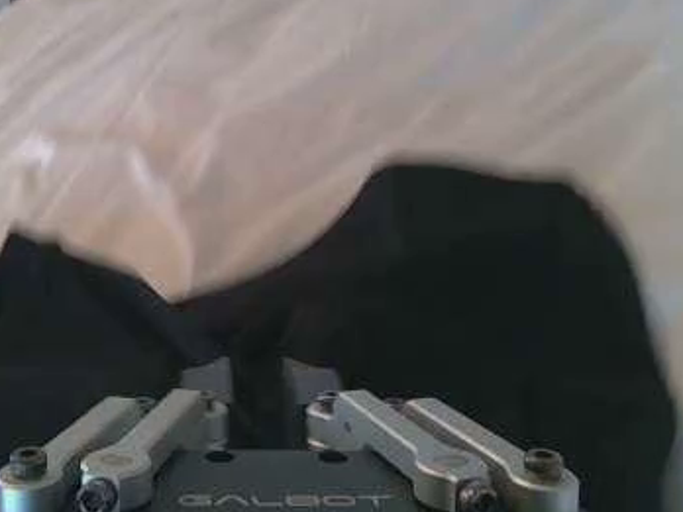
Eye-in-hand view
[request] Which one is less deep in the scene, the point at (x=175, y=277) or the point at (x=303, y=46)?
[reply] The point at (x=175, y=277)
[request] How far off is the point at (x=375, y=324) from whoever took this picture? (Unit: centimetres)
[reply] 27.7 cm
[request] How far is the point at (x=348, y=210) from where the picture was taken? (Unit: centimetres)
[reply] 33.0 cm
[request] closer one? the point at (x=273, y=69) / the point at (x=597, y=163)
[reply] The point at (x=597, y=163)
[request] Tell me how far into the scene the point at (x=581, y=358) sits, measured from the camera. (Unit: centimetres)
[reply] 27.2 cm
